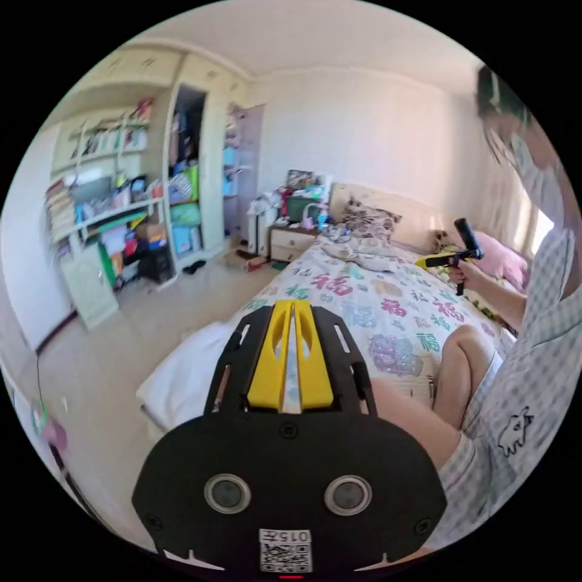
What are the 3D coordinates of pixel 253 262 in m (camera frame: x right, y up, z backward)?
(-0.528, 0.441, -2.198)

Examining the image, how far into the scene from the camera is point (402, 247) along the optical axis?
207.0cm

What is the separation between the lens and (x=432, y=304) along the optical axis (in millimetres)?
880

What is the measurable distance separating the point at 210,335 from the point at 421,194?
2910 mm

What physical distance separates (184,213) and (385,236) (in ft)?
8.84

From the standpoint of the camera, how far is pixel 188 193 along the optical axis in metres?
1.79

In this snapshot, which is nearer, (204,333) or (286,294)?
(204,333)

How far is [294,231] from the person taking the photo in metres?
2.07

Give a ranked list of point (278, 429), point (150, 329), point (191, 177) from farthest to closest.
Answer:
point (191, 177), point (150, 329), point (278, 429)

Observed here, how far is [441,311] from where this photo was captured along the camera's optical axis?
80.9cm

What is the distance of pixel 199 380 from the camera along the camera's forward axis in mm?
323

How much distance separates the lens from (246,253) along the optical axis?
2.35m

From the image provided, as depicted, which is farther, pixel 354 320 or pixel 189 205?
pixel 189 205

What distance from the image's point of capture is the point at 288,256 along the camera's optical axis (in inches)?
89.29

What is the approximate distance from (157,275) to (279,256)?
1.66 metres

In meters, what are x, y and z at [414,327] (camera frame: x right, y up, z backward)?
(0.581, -0.148, -0.683)

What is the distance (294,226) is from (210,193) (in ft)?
4.50

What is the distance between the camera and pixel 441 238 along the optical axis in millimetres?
1712

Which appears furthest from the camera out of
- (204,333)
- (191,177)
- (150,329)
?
(191,177)

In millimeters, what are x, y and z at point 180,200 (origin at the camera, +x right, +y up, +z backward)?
(-1485, 1253, -1741)

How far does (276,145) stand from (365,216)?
187.4cm

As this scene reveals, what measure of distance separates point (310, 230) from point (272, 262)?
0.72m

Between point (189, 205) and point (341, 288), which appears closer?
point (341, 288)
